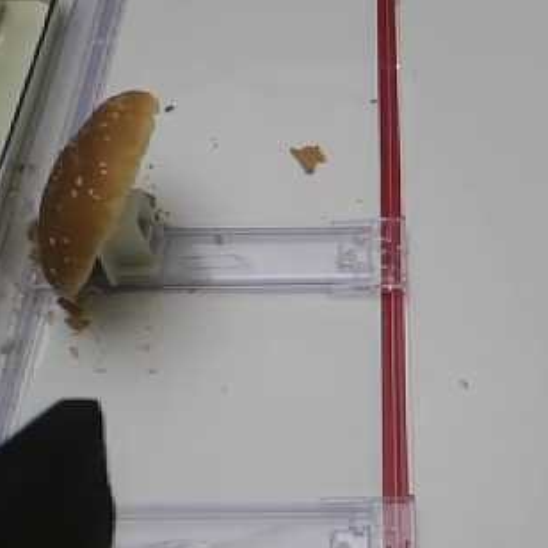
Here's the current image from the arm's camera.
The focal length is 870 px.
Along whichever side is longest, how long is the plain bun @ [100, 161]? Answer in centimeters. Tell me briefly.
Best guess, 8.5 cm.
Between the crumb @ [310, 155] and the red strip, which is at greater depth? Answer in a sentence.
It's the crumb.
Estimate the distance that separates the crumb @ [310, 155] and the red strip @ [395, 449]. Answer in centimeters. Tell me briefly.
Estimated: 16.4 cm.
